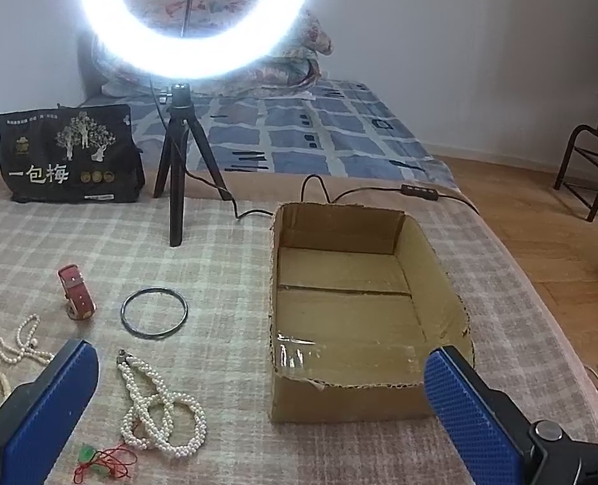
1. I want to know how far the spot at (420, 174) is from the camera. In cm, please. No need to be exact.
80
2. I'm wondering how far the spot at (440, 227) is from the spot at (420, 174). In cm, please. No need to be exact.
25
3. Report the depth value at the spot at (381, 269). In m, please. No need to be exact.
0.48
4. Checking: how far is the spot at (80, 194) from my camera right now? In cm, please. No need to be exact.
53
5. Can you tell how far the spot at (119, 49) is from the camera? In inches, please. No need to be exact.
16
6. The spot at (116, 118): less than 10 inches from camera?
Nope.
